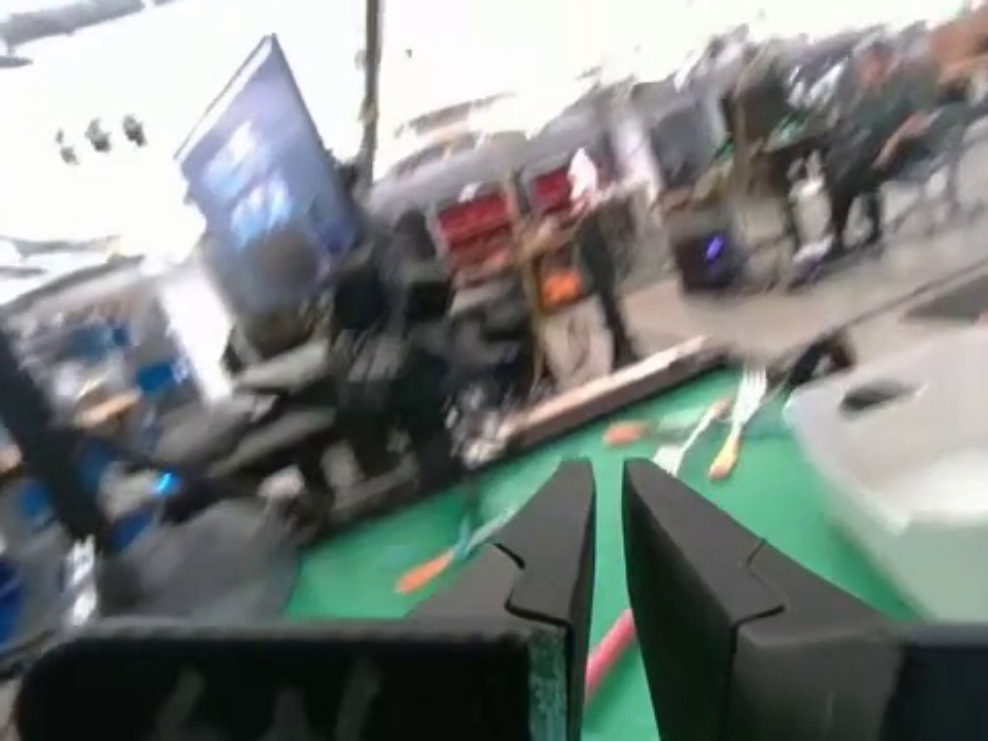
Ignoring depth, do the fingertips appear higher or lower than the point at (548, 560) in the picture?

Higher.

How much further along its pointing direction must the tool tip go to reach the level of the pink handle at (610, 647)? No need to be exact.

~21 centimeters.

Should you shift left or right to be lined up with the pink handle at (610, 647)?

Right.

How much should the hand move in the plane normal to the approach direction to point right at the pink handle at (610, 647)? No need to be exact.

Right by 3 centimeters, down by 22 centimeters.

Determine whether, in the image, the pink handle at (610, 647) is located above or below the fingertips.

Below.

